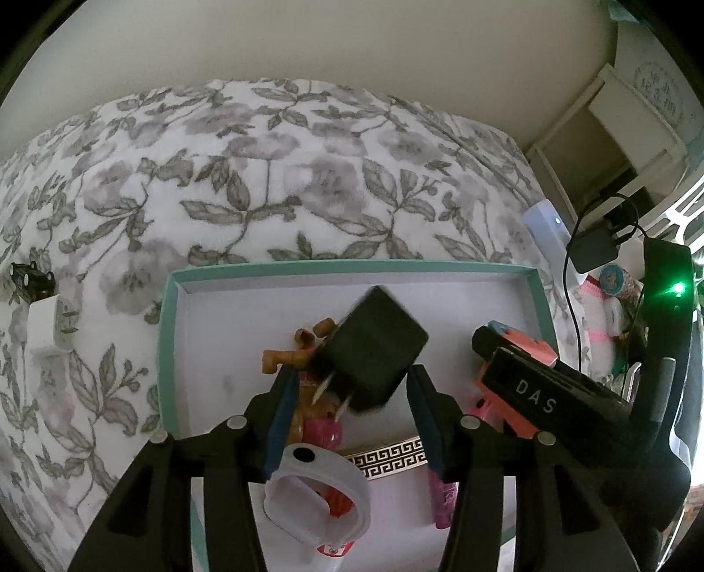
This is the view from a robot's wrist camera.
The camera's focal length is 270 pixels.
[request] How far is the point at <118, 310> located from the point at <507, 284> (inches)?
[reply] Best guess: 12.8 in.
[request] What is the direct line distance between the point at <428, 489> and the point at <357, 124> (inches)?
[reply] My estimate is 13.5 in.
[request] What distance is the point at <315, 255> from the camera at (inches)?
[reply] It's 7.4 in away.
[request] Which sits further from the lens, the point at <507, 284> or the point at <511, 185>?
[reply] The more distant is the point at <511, 185>.
